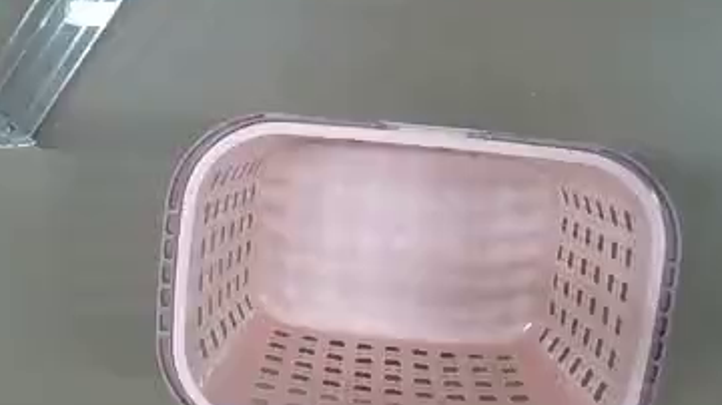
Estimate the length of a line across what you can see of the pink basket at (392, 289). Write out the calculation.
Real size ≈ 29.7 cm
Edges: (164, 264), (669, 315)
Size in the image = √((669 - 164)² + (315 - 264)²) = 508 px
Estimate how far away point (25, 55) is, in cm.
61.7
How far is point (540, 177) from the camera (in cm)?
60.6
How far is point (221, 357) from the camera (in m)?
0.527
